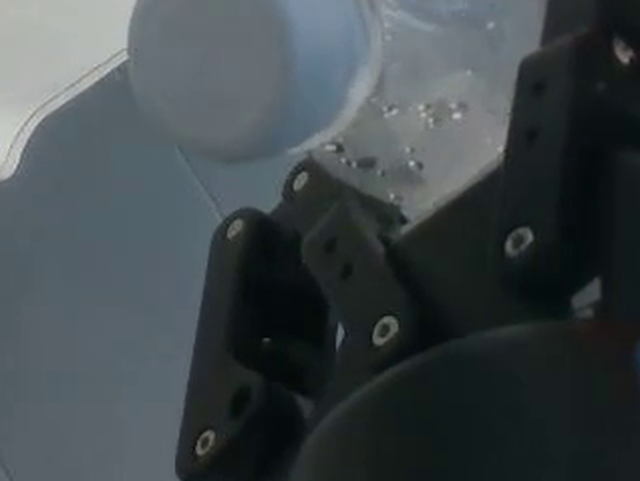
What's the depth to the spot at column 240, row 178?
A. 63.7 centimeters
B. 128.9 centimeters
B
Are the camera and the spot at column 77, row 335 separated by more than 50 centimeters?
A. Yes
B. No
A
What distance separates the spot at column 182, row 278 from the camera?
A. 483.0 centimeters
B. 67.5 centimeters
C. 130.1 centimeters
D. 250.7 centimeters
C
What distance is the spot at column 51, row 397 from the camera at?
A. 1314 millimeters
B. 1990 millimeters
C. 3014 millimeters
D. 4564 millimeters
A
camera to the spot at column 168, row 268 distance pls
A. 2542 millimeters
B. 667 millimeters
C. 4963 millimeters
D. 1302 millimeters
D
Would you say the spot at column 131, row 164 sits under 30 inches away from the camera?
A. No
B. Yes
A
